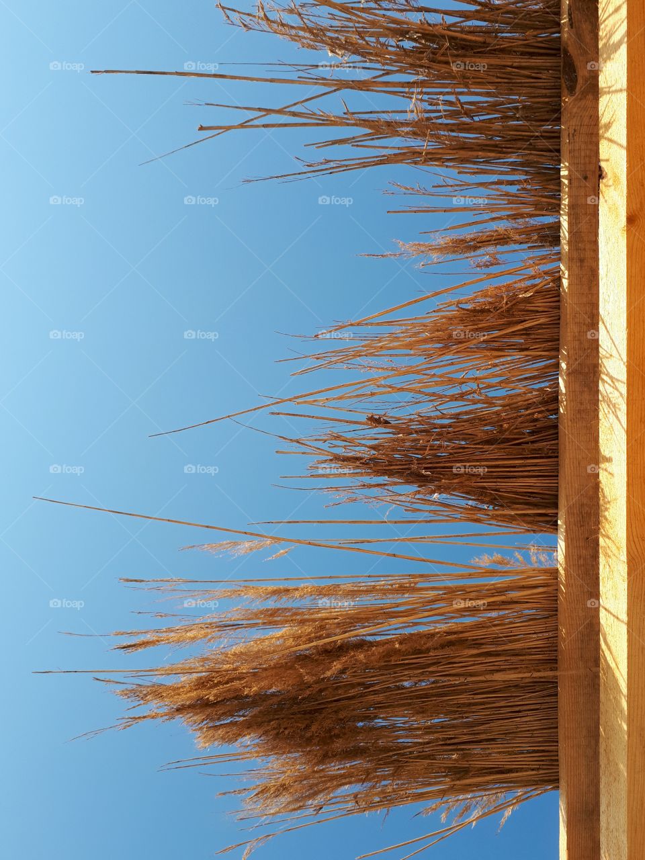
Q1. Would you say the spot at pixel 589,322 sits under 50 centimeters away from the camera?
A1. no

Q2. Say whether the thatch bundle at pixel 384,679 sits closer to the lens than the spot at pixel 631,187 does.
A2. no

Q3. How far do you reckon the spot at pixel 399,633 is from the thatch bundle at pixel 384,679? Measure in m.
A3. 0.069 meters

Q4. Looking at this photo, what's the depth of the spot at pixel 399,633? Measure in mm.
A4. 1212 millimeters

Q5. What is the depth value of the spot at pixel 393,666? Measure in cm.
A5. 120.9 centimeters

